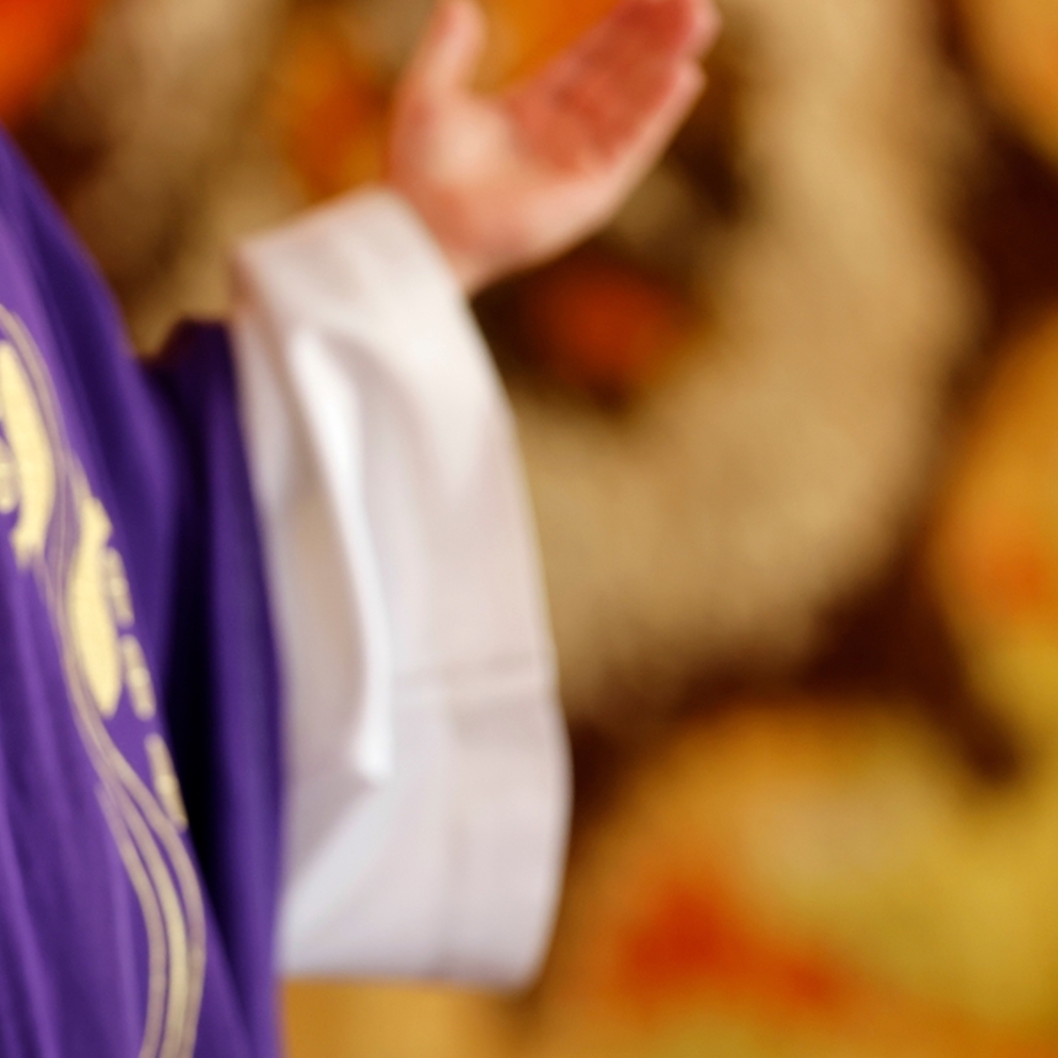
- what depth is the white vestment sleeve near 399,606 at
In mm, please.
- ~970 millimeters.
